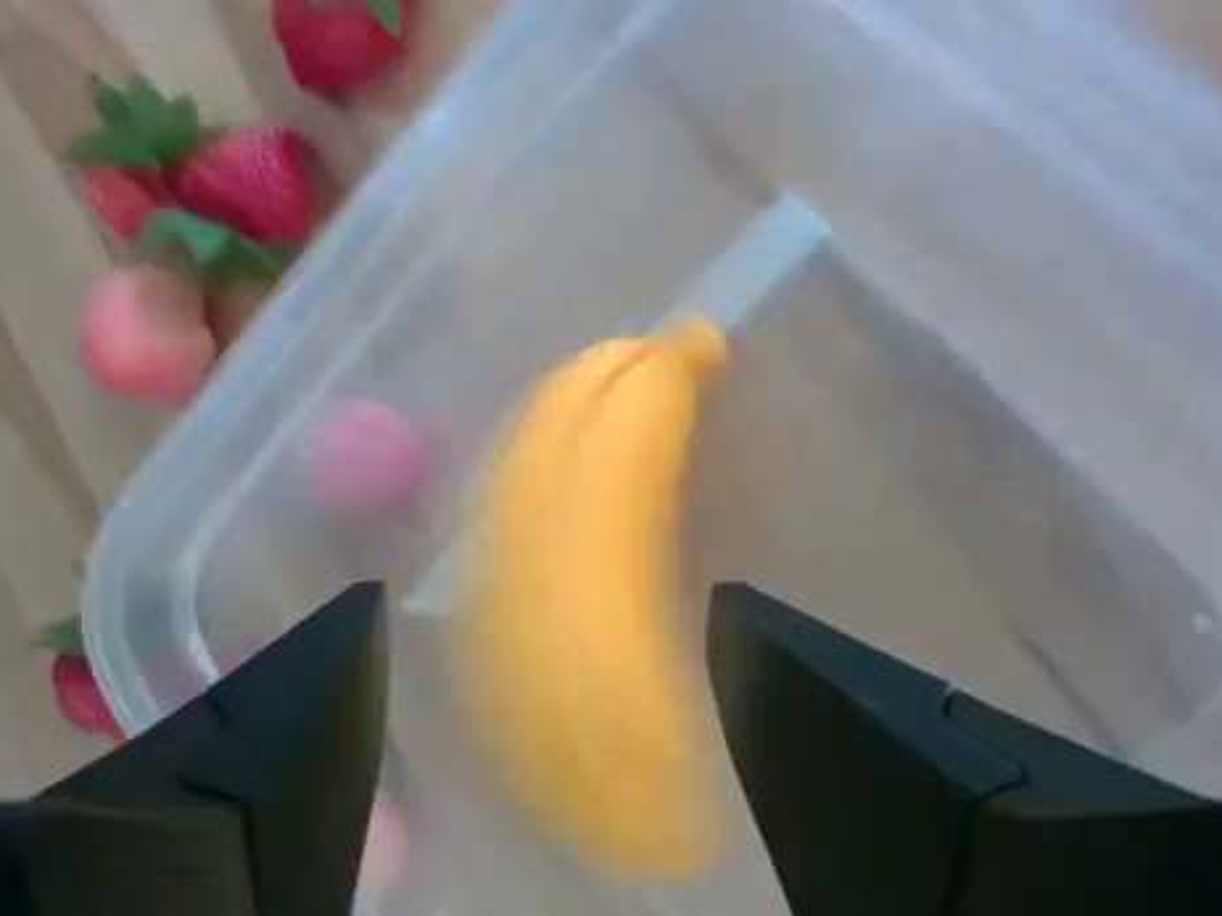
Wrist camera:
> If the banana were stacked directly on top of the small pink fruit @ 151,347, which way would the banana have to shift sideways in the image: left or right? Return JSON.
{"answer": "left"}
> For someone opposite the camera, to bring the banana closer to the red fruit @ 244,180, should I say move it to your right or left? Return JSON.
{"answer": "right"}
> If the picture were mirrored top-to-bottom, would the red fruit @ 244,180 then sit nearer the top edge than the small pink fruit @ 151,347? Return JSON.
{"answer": "no"}
